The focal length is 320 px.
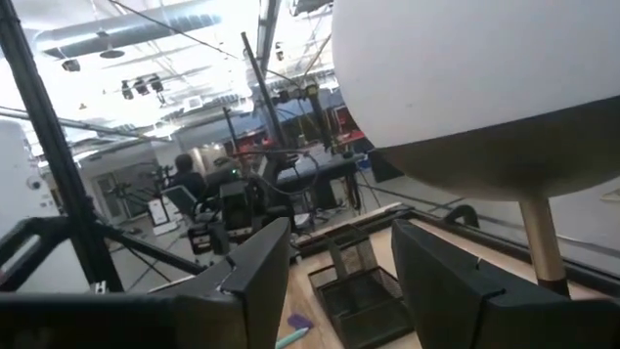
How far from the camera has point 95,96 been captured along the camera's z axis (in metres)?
4.049

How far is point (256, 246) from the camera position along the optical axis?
0.266ft

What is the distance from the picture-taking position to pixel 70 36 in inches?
134.30

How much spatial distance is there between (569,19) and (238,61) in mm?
4745

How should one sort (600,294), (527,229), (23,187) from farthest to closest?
(23,187) > (600,294) > (527,229)

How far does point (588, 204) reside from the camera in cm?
249.0

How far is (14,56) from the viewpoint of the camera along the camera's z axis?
0.622 m

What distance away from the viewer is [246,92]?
4.633 metres

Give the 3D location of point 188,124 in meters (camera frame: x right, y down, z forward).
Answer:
(-1.730, -0.707, 4.509)

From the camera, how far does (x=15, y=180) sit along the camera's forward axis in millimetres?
3307

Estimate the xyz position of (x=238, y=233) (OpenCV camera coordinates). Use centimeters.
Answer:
(-13.2, 10.8, 58.4)

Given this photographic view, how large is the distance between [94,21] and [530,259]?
4348 millimetres

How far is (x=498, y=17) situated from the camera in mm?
119

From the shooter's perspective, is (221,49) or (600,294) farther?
(221,49)

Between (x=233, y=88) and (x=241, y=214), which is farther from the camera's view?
(x=233, y=88)

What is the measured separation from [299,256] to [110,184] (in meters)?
4.413

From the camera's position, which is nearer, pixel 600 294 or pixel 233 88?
pixel 600 294

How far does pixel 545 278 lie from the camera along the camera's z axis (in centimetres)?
19.6

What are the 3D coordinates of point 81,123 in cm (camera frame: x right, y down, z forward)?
(-293.3, -65.2, 405.2)

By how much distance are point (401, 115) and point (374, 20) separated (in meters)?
0.049

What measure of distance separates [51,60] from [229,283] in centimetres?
460.9

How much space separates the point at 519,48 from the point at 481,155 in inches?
1.85

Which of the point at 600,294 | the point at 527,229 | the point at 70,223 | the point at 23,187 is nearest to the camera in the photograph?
the point at 527,229
